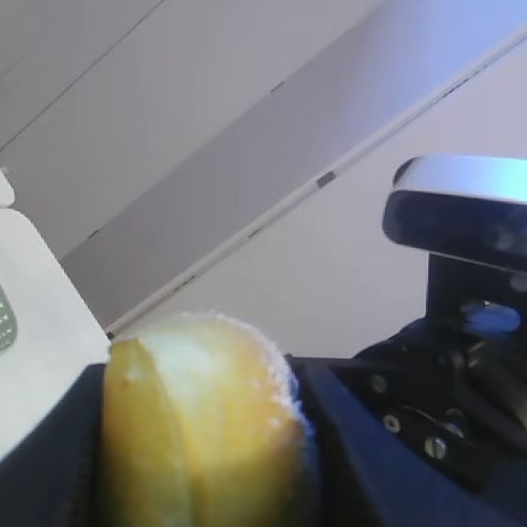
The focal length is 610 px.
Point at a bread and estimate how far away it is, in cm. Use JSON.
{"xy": [210, 483], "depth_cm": 8.2}
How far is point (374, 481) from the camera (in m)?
0.078
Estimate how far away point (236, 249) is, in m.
1.414
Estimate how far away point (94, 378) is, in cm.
11.1
